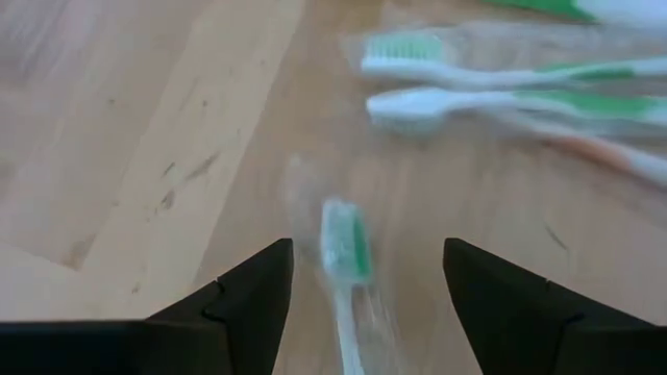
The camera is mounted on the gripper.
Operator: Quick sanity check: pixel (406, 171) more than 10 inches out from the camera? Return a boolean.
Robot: False
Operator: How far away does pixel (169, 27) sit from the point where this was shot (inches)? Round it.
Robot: 6 inches, roughly.
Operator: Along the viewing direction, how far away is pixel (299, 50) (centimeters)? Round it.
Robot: 16 centimeters or so.
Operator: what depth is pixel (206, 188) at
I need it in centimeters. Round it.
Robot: The depth is 14 centimeters.
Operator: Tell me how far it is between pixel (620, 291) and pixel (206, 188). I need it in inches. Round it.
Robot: About 7 inches.
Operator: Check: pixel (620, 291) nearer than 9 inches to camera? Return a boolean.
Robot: True
